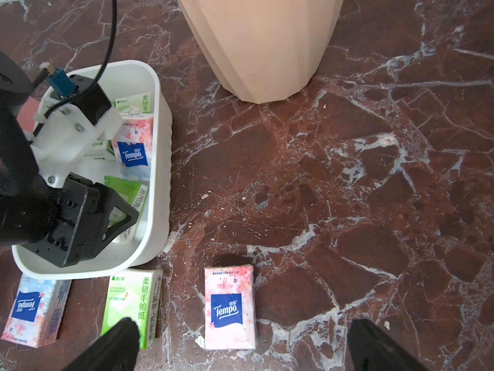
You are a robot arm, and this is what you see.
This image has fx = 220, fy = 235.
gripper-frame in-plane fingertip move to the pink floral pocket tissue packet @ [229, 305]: Left 0.015 m, down 0.105 m.
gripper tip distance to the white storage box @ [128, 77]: 0.325 m.
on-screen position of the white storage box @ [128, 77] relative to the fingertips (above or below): Above.
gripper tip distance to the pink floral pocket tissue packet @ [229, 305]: 0.144 m.
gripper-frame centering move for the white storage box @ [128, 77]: Left 0.156 m, up 0.090 m.
